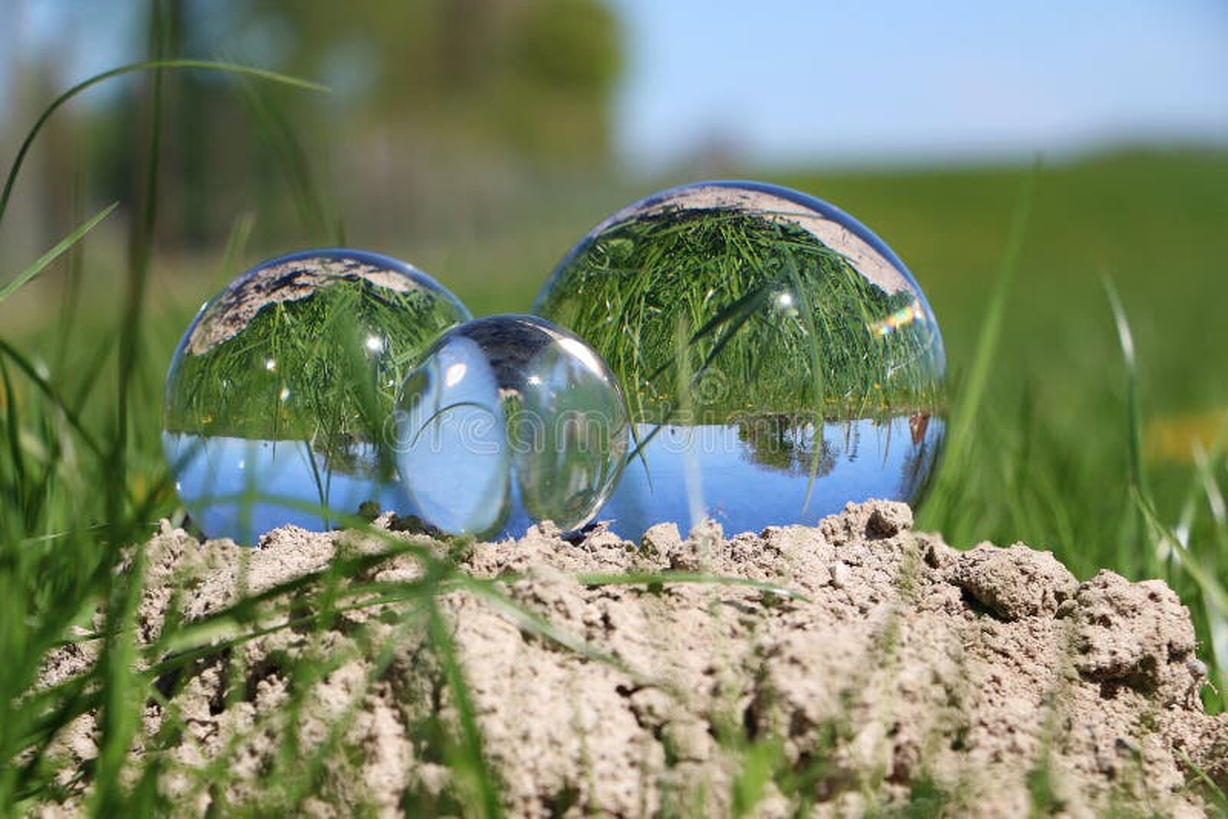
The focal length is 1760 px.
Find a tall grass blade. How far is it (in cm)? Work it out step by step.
Pixel: (981, 365)
Endpoints: (938, 522), (1036, 163)
Size in the image = sqrt((1036 - 938)^2 + (522 - 163)^2) = 372 px
Physical size: about 9.0 cm
Depth = focal length * physical size / size in the image = 1760 * 9.0 / 372 = 42.6 cm
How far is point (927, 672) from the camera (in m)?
0.30
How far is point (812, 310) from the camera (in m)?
0.36
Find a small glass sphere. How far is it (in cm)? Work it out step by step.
Pixel: (757, 358)
Endpoints: (582, 241), (929, 471)
Size in the image = sqrt((929 - 582)^2 + (471 - 241)^2) = 416 px
Physical size: about 8.5 cm
Depth = focal length * physical size / size in the image = 1760 * 8.5 / 416 = 36.0 cm
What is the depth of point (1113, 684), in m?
0.33
